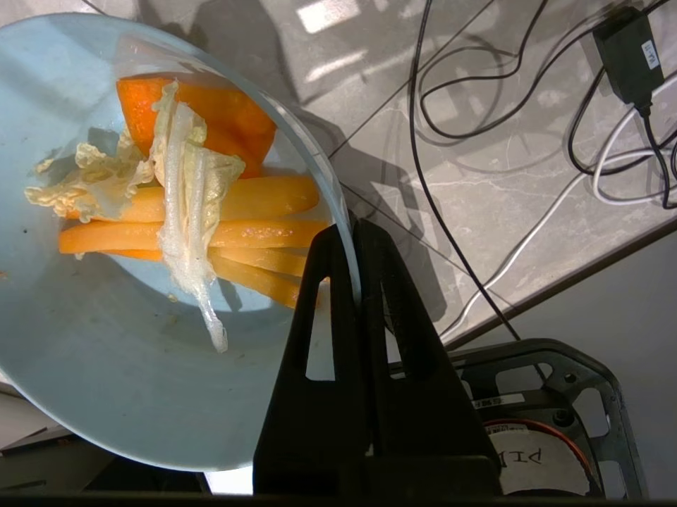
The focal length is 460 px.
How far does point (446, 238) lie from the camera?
2.634 ft

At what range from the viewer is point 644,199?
775 millimetres

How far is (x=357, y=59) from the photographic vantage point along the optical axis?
22.55 inches

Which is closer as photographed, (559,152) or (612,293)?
(559,152)

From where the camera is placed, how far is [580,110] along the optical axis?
2.115 ft

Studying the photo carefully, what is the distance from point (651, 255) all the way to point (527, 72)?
439 millimetres

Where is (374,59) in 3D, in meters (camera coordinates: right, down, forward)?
(0.044, -0.244, 0.574)

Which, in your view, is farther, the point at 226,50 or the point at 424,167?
the point at 424,167

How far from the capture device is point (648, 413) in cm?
70.1

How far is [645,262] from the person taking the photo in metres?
0.814

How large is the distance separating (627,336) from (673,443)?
172 mm

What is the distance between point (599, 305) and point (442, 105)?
1.587 ft

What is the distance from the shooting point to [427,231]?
0.787 m

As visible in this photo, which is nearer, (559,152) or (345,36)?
(345,36)

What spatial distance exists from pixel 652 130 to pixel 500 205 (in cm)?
23.1

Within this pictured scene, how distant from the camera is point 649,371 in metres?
0.726

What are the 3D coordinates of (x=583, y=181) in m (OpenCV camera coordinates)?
(0.387, -0.114, 0.737)
